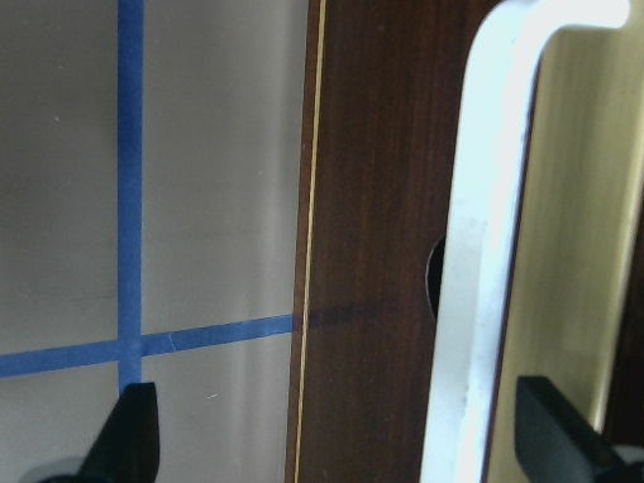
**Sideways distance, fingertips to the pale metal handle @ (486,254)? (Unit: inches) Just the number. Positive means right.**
+1.2

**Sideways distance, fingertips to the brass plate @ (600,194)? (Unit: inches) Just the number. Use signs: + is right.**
+2.2

